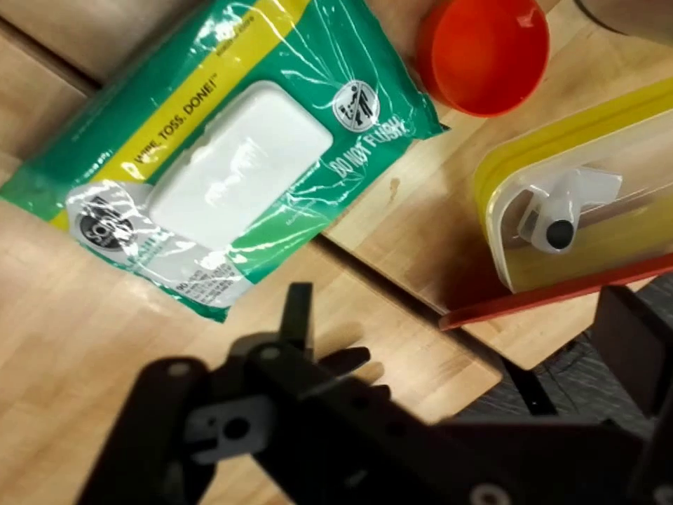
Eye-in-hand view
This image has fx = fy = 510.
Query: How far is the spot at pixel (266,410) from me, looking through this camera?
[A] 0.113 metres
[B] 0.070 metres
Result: [A]
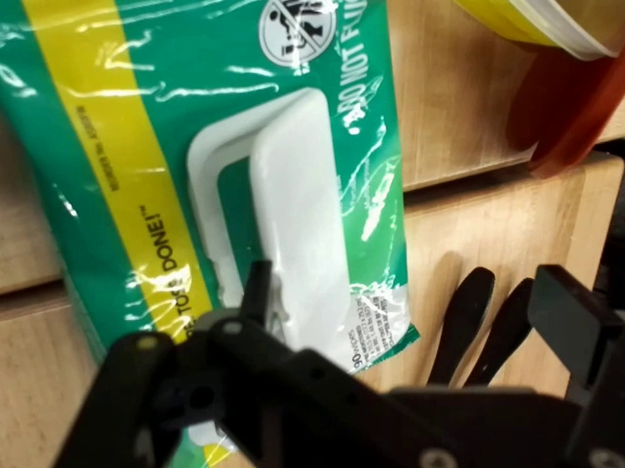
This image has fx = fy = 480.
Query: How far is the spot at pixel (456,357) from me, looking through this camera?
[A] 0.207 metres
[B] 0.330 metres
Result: [B]
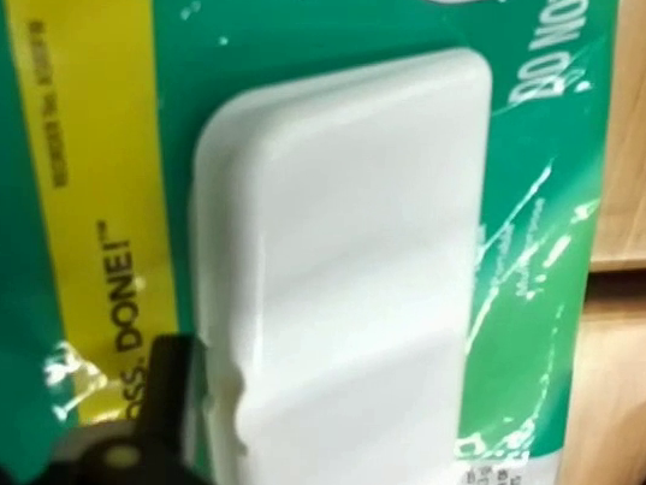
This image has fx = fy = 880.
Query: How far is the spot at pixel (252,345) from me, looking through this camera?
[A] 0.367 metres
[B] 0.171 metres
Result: [B]
